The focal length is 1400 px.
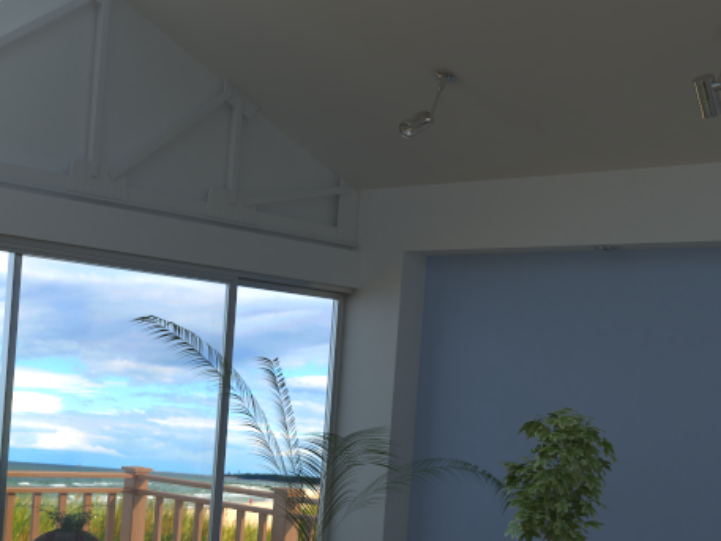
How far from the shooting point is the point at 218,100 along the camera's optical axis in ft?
23.4

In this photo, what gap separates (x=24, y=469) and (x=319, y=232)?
222 centimetres

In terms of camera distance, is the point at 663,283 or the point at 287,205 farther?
the point at 287,205

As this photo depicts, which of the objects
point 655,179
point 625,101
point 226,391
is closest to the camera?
point 625,101

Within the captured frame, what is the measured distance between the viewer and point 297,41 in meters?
6.62

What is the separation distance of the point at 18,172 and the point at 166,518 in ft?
6.14

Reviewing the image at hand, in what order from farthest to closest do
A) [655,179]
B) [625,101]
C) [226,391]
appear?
[226,391], [655,179], [625,101]

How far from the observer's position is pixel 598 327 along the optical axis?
6988mm

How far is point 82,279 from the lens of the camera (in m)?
6.52

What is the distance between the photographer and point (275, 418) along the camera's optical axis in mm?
7499

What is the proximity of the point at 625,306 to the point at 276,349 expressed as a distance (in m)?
1.85

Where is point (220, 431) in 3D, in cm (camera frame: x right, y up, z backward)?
(-72, -82, -712)

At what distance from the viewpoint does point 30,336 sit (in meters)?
6.29

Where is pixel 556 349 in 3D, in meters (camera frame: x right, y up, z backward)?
(0.98, -0.40, -7.14)

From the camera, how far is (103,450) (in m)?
6.58

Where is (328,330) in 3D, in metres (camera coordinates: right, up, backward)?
(-0.18, -0.34, -7.81)

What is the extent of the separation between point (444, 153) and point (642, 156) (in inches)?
41.4

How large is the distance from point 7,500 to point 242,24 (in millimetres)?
2458

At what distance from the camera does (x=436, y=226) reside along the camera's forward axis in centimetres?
750

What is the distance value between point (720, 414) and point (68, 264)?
307 cm

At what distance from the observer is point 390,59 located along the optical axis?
650cm

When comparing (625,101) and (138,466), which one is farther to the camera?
(138,466)
